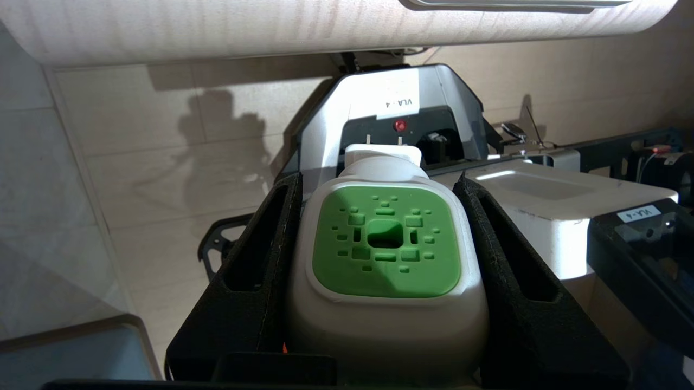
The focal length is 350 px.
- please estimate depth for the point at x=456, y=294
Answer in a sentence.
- It's 6.9 cm away.
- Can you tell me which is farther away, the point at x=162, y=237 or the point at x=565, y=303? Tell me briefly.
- the point at x=162, y=237
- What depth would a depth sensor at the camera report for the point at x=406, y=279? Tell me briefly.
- Roughly 7.2 cm from the viewpoint.
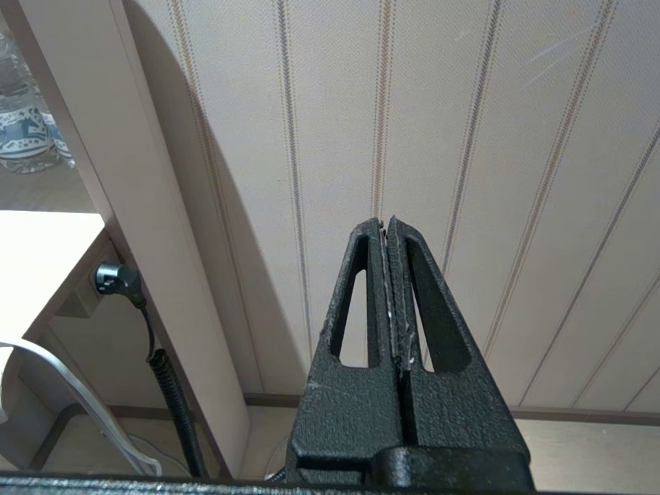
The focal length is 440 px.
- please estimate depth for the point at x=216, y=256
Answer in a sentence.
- It's 76.3 cm away.
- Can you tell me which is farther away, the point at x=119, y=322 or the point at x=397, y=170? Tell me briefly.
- the point at x=119, y=322
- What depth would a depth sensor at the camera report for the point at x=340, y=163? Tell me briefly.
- Roughly 61.0 cm from the viewpoint.
